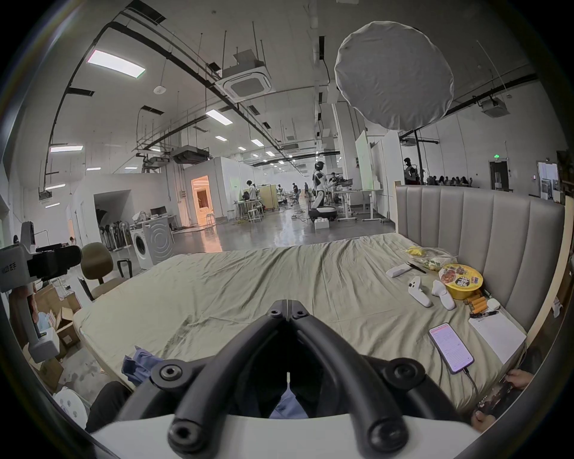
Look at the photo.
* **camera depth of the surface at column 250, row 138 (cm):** 702.7
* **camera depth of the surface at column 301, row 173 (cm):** 742.4
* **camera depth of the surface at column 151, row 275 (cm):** 94.2
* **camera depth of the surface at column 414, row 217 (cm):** 81.5
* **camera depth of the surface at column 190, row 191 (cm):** 704.0
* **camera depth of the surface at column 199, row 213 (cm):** 722.8
